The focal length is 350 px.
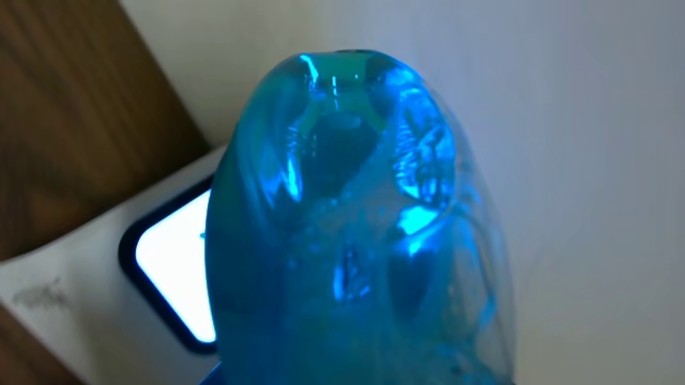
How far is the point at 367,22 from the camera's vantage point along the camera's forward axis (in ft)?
0.850

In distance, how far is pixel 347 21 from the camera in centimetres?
25.6
